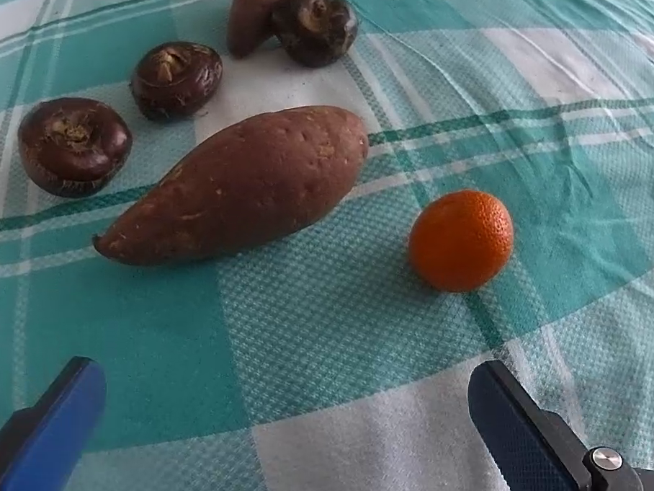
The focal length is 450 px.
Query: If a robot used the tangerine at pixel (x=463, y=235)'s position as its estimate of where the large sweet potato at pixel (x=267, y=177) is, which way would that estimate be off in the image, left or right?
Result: right
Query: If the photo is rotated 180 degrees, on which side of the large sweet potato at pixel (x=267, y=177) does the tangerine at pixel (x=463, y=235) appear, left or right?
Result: left
